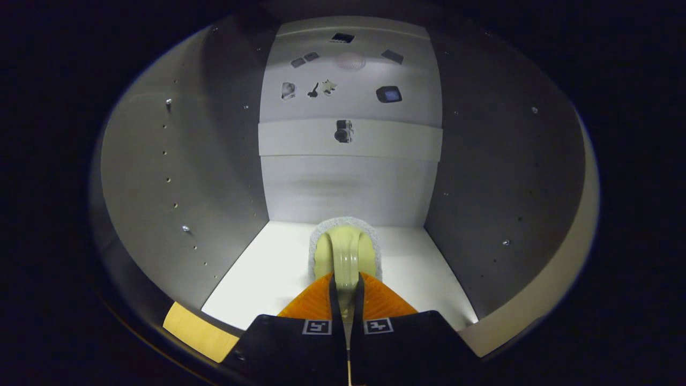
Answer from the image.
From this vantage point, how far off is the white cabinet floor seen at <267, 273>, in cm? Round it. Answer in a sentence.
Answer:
From where the picture was taken, the white cabinet floor seen at <267, 273> is about 22 cm away.
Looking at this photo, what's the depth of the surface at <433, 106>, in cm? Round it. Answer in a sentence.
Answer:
In camera coordinates, the surface at <433, 106> has a depth of 26 cm.
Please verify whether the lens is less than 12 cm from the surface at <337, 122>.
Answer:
No
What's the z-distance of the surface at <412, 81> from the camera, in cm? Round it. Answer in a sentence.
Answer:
The distance between the lens and the surface at <412, 81> is 25 cm.
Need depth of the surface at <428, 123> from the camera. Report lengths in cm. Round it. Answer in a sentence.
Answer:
The distance from the camera to the surface at <428, 123> comes out to 28 cm.
